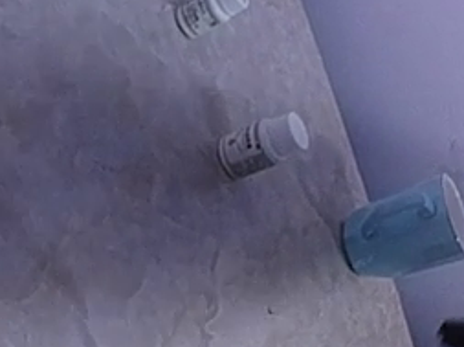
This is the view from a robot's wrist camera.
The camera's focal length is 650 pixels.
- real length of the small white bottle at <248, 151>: 6.6 centimeters.
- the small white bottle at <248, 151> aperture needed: 3.4 centimeters.
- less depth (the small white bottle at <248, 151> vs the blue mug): The small white bottle.
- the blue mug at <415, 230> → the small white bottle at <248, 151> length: 19.8 centimeters.
